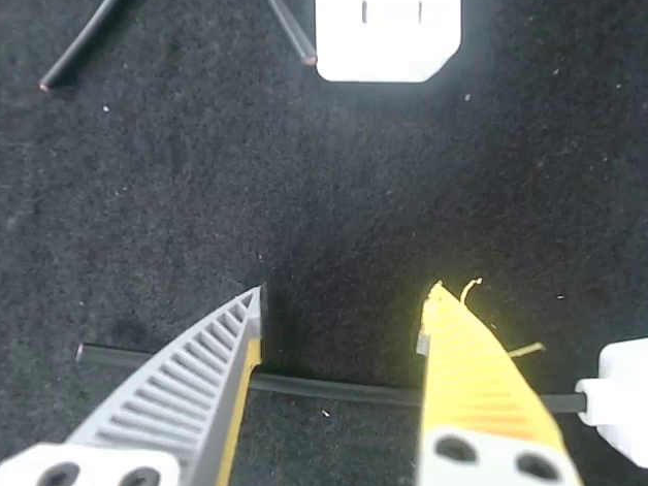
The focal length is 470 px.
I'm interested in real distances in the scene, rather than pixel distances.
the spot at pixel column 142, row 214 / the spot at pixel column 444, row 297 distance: 3.2 in.
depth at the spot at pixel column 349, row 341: 5.1 in.
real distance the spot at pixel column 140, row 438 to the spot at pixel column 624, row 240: 5.1 in.
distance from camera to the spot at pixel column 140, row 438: 3.1 in.
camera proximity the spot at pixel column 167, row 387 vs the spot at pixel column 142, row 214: The spot at pixel column 167, row 387.
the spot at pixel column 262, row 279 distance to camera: 4.9 in.
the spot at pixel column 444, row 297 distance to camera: 4.6 in.
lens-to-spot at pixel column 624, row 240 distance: 5.1 in.
